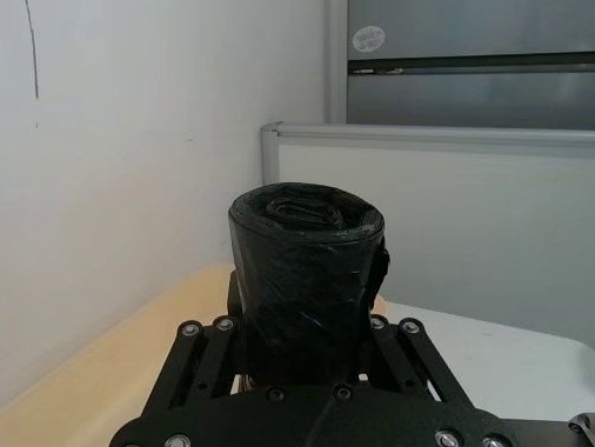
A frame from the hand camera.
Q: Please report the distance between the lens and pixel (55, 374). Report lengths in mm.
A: 421 millimetres
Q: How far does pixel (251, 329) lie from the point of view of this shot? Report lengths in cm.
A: 15.1 centimetres
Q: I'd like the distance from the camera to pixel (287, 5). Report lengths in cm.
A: 84.5 centimetres
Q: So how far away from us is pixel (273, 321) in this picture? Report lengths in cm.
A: 14.5 centimetres
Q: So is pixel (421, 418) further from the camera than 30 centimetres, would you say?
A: no
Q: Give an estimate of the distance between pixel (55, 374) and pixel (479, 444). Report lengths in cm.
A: 42.8 centimetres
